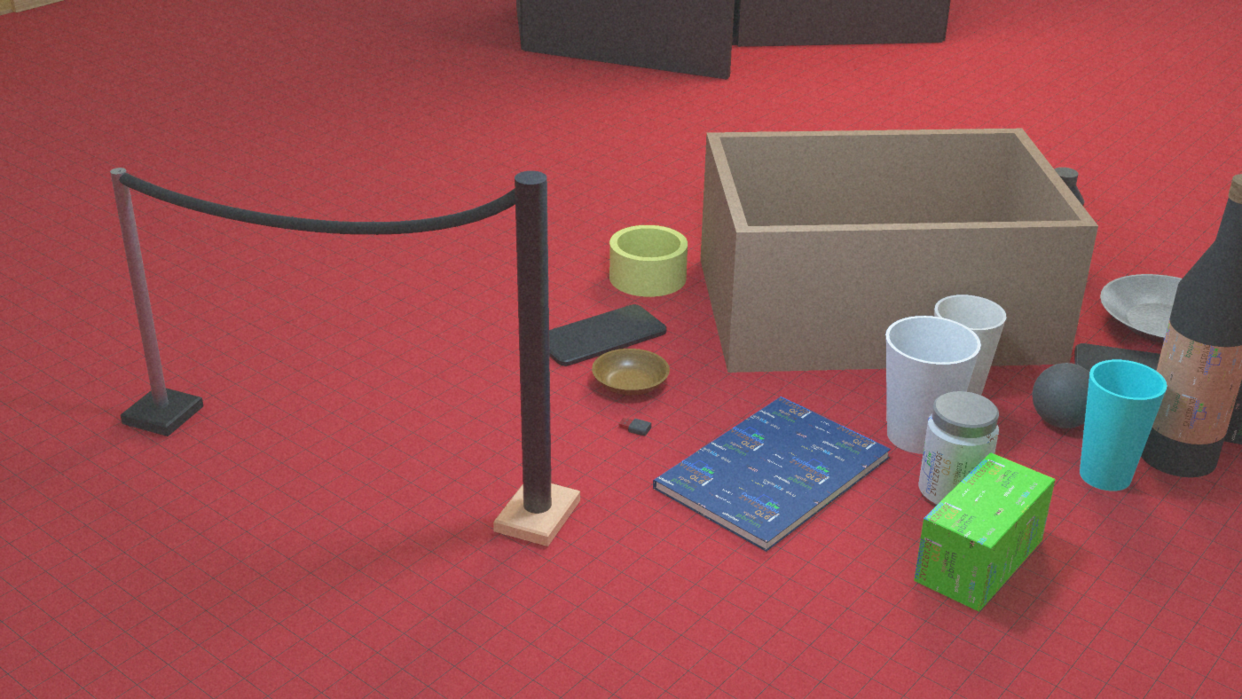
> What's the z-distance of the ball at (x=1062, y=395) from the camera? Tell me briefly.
4.7 ft from the camera.
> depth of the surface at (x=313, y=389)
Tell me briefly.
Close to 5.0 ft.
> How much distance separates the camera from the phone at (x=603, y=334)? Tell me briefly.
About 5.3 ft.
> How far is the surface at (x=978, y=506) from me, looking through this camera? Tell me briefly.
Roughly 4.1 ft.
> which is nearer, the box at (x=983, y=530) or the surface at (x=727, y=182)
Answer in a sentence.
The nearer one is the box at (x=983, y=530).
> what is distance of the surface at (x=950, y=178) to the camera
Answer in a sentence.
That's 5.7 ft.
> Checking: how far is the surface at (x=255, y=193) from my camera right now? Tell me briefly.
6.3 ft, roughly.
